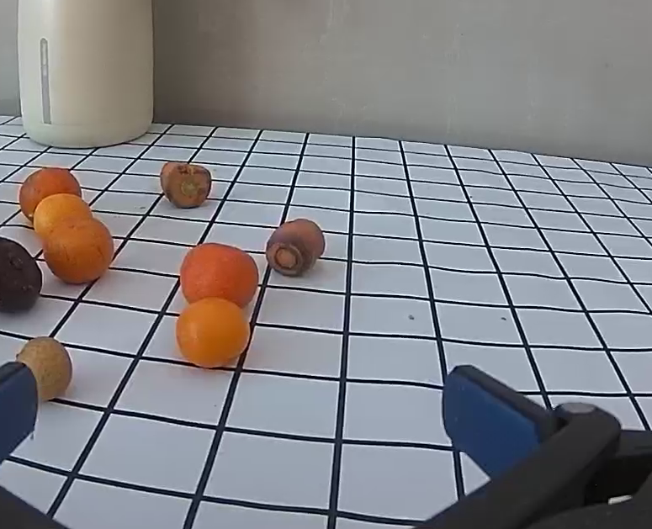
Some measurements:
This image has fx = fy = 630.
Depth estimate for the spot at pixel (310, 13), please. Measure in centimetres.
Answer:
61.0 centimetres
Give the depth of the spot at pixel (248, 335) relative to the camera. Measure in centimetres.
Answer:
27.9 centimetres
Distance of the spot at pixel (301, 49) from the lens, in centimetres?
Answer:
62.7 centimetres
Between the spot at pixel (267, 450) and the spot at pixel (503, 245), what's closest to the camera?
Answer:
the spot at pixel (267, 450)
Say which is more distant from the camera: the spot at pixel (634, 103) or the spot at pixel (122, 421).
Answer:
the spot at pixel (634, 103)
